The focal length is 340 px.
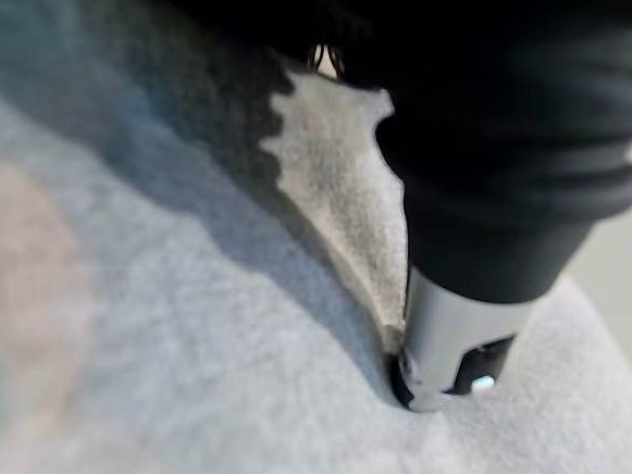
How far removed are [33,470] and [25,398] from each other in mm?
15

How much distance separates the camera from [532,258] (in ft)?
0.229

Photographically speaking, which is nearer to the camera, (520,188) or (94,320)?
(520,188)

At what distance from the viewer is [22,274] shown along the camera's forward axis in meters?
0.095

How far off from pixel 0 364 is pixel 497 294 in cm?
11.7

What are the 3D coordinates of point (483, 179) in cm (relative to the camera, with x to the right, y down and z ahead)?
(3.2, -1.1, 6.4)

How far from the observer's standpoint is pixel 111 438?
83 mm

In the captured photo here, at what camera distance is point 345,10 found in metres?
0.081

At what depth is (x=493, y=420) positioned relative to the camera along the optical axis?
103mm

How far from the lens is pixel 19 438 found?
0.076m

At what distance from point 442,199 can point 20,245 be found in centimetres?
11.2

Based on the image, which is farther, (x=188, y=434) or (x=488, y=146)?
(x=188, y=434)

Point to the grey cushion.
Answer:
(198, 336)

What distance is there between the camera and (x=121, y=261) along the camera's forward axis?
0.099 m

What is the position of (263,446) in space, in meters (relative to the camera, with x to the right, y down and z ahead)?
(-0.014, 0.058, 0.093)

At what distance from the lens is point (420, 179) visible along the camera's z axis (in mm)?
71

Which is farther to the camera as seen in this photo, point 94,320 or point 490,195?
point 94,320

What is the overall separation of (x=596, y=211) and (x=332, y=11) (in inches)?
3.10
